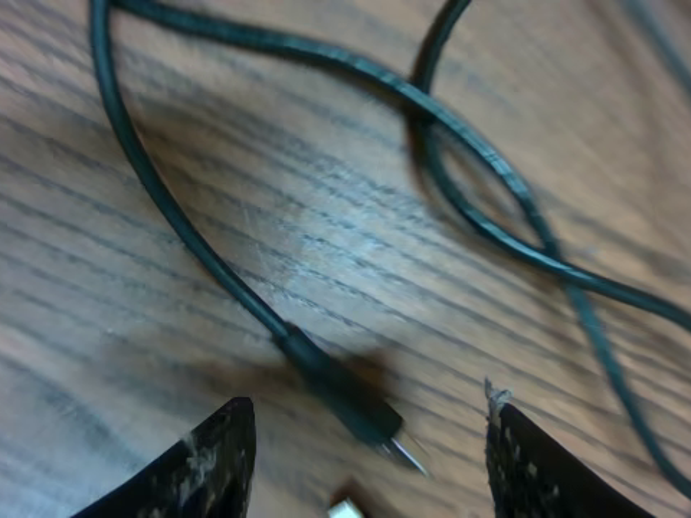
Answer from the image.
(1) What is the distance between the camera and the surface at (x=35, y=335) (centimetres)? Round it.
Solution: About 11cm.
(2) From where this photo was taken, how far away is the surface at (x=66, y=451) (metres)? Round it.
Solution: Around 0.11m.
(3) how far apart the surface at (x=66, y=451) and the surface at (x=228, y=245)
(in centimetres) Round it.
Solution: Best guess: 6cm.
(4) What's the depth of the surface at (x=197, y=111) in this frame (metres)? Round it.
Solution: Close to 0.11m.
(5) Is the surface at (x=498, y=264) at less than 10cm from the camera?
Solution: No
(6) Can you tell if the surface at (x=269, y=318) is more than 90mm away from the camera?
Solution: Yes
